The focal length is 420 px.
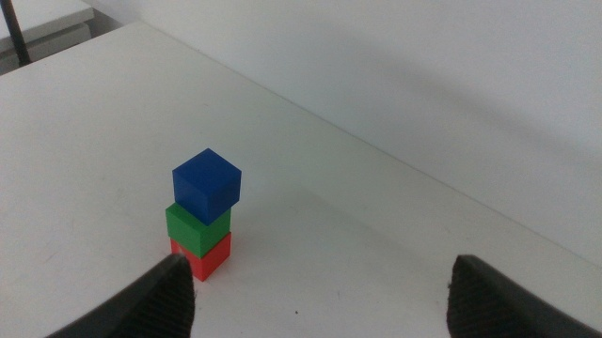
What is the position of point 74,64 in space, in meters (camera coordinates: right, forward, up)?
(-0.395, 0.767, 0.192)

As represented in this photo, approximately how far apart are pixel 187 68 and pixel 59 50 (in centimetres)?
32.6

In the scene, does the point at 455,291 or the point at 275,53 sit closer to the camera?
the point at 455,291

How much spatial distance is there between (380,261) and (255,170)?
23.2 cm

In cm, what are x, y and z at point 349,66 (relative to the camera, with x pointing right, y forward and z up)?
(8.9, 69.2, 17.1)

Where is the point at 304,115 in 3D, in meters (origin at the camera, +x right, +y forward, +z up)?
(0.018, 0.782, 0.104)

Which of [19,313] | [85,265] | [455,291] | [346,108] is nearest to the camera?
[455,291]

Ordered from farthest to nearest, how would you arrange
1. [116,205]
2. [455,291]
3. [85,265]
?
[116,205], [85,265], [455,291]

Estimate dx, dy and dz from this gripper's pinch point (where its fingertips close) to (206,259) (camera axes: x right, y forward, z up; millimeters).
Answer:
(-109, 373, -70)

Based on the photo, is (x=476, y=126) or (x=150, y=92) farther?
(x=150, y=92)

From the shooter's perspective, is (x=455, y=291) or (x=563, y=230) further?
(x=563, y=230)

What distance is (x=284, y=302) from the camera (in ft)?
1.680

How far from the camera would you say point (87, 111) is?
2.250 ft

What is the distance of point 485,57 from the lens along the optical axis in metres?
0.570

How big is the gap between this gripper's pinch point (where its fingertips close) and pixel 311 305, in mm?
419

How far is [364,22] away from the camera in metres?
0.637

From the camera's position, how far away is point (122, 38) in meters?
0.853

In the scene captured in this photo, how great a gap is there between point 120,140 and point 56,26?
40.6 centimetres

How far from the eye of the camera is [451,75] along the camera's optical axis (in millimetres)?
609

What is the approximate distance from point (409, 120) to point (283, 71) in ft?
0.804

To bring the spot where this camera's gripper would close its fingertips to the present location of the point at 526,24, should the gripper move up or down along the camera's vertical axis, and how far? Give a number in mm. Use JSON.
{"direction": "up", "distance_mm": 212}

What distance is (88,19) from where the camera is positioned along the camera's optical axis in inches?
37.05

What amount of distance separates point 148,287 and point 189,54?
0.824 meters

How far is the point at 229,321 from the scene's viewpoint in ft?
1.590

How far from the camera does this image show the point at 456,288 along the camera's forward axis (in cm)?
11.4

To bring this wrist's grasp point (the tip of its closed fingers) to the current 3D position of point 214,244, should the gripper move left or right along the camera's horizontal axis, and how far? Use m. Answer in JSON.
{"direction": "left", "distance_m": 0.100}

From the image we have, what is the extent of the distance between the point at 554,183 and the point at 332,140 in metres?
0.342
